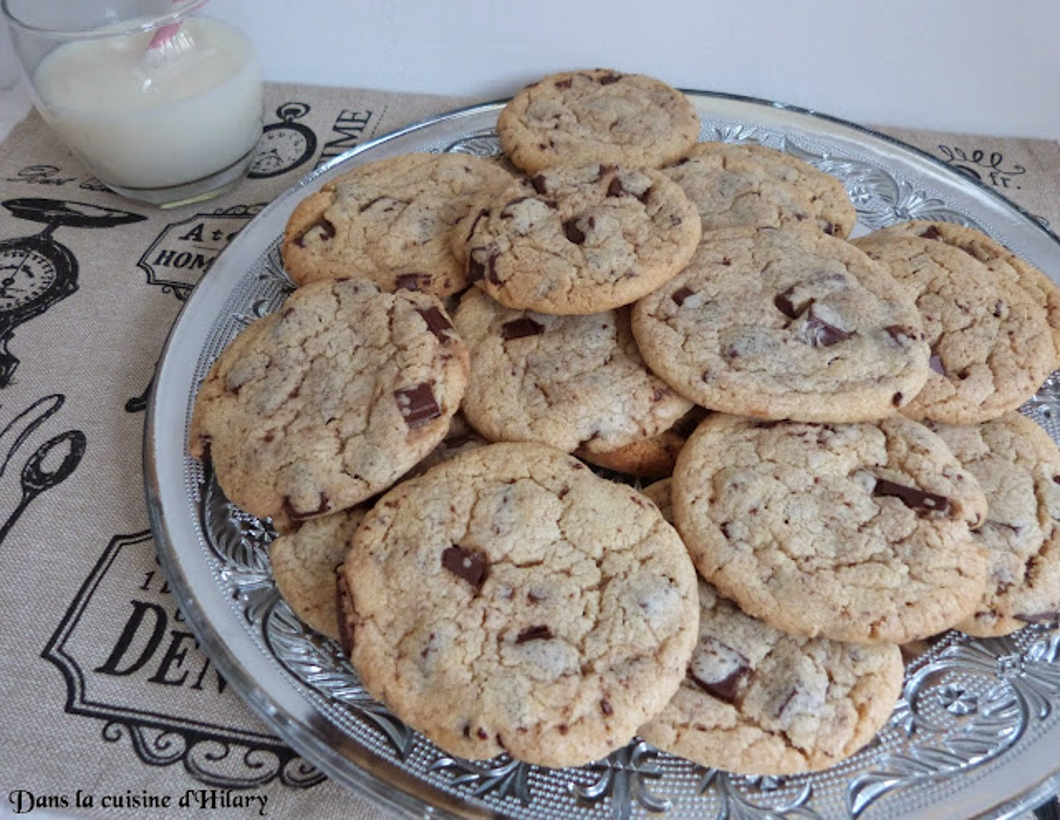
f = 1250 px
Prompt: Not the length, the width: how wide is the chocolate chip cookie at [519, 607], in cm? Round it. Spell it out.
Response: Nine centimetres

Prompt: The white milk length, in cm? Round it. Spell it out.
Response: Eight centimetres

Prompt: i need the depth for the dark chocolate chunk at [913, 496]
Answer in cm. Round it. Spell it out.
Response: Thirty-two centimetres

Prompt: Can you estimate how long the dark chocolate chunk at [913, 496] is, in cm? Round it. Spell it out.
Response: Two centimetres

Prompt: How much distance separates the camera from the chocolate chip cookie at [519, 607], in cm? Round it. Spell it out.
Response: Thirty-one centimetres

